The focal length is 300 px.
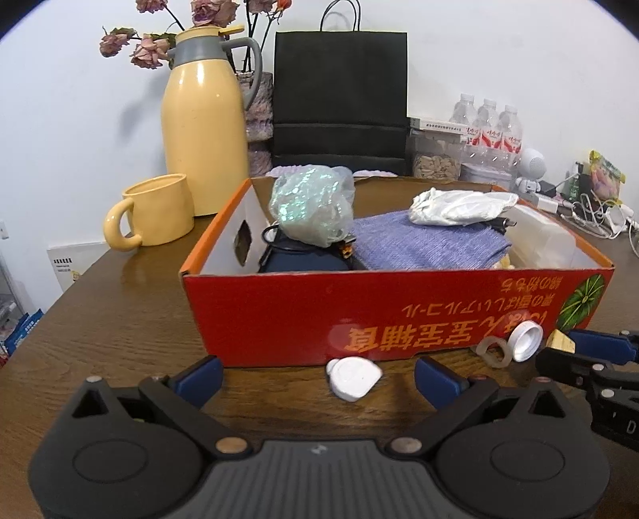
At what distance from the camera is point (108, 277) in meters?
0.288

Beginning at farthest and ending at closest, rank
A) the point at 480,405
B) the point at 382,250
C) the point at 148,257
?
the point at 148,257, the point at 382,250, the point at 480,405

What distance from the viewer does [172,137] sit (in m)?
0.361

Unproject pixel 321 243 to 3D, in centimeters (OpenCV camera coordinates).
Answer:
(0.1, -3.4, 22.3)

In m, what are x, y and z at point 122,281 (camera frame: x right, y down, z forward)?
(-0.222, -0.008, 0.280)

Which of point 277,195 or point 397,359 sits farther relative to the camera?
point 277,195

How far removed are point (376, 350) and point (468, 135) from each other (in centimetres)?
59.4

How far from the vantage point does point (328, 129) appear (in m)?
0.505

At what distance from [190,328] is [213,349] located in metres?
0.059

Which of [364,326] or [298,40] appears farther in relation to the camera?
[298,40]

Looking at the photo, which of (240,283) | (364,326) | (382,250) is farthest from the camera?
(382,250)

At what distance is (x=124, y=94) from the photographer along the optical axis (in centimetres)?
52.7

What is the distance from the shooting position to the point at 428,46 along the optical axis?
467mm

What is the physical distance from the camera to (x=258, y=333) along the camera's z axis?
16.5 cm

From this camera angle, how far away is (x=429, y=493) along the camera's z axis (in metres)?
0.043

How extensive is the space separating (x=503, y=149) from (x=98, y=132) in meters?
1.065

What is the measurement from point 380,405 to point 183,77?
18.64 inches

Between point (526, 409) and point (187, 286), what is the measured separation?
0.155 meters

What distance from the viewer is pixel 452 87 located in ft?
1.699

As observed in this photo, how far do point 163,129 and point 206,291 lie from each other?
37.3 cm

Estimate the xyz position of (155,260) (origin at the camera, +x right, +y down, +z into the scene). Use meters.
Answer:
(-0.198, -0.033, 0.316)

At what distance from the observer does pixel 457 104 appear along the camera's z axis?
53.2cm

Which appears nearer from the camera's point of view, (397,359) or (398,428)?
(398,428)
